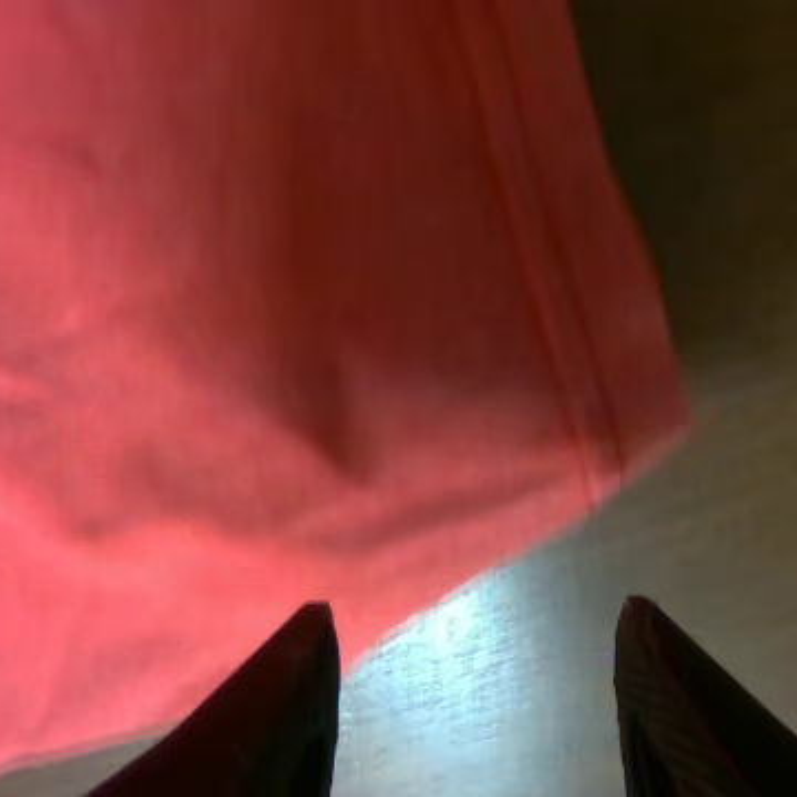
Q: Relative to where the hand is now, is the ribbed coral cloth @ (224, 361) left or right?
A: I'd say left.
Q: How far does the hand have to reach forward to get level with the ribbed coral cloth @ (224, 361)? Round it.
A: Close to 4 centimeters.
